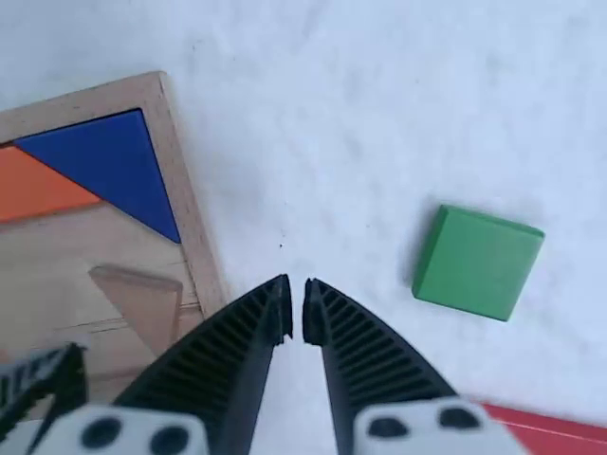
How much distance separates the camera from the green square at (478, 263)?

15cm

Along the viewing direction, how far away is pixel (540, 33)?

14cm

What is the Euclidean distance between the green square at (478, 263) and the counter at (379, 96)?

7cm

Measure the straight-line distance from pixel (133, 261) to pixel (300, 149).

8cm

Pixel (582, 185) or pixel (490, 372): which one is nearer the camera?

pixel (582, 185)

Depth to the counter at (379, 96), please.

14cm

